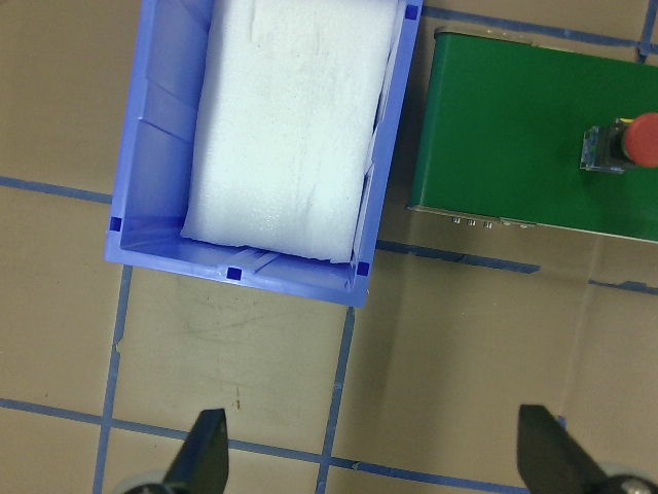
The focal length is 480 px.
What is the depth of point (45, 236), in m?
0.500
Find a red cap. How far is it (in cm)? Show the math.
Pixel: (641, 136)
Opposite edges: (640, 116), (640, 165)
Size in the image = 165 - 116 = 49 px
True size ≈ 3.5 cm
Depth = focal length × true size / size in the image = 480 × 3.5 / 49 = 34.3 cm
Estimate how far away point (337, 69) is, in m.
0.450
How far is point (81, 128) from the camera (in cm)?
49.0
